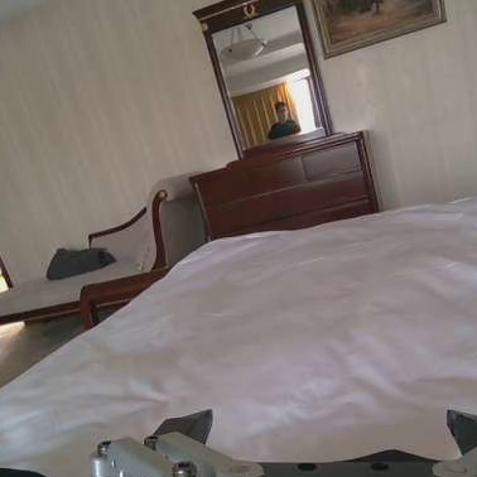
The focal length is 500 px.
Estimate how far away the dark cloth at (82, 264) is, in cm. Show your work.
Real span ~ 42.8 cm
Edges: (49, 264), (109, 264)
Apparent span = 109 - 49 = 60 px
Distance = focal length * real span / apparent span = 500 * 42.8 / 60 = 356.7 cm
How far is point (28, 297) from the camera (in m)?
3.42
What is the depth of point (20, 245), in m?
4.15
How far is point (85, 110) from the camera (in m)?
3.67
